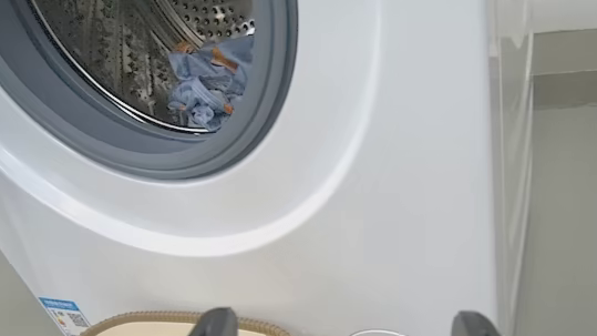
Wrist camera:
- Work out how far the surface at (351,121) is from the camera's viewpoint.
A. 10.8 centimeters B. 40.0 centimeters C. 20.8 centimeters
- B
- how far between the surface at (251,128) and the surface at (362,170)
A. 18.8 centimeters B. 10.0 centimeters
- B
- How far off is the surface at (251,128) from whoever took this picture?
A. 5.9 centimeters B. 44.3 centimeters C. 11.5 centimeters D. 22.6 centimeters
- B
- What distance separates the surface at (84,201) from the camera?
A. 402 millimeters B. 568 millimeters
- B
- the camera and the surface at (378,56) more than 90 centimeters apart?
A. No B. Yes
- A
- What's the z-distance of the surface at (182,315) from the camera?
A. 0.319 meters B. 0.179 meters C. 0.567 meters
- C
